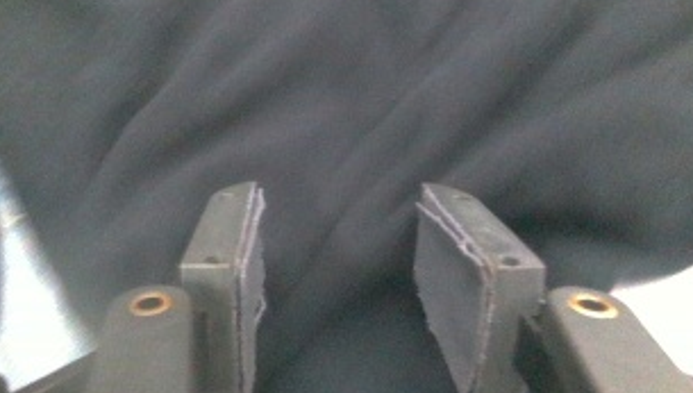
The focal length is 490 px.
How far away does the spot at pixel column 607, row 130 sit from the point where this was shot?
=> Looks like 139 millimeters.
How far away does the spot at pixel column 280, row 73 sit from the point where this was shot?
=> Looks like 155 millimeters.
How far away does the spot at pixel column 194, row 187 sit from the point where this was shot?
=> Looks like 135 millimeters.
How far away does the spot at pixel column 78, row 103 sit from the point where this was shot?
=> Looks like 153 millimeters.
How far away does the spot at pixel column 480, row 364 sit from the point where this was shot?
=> Looks like 80 millimeters.
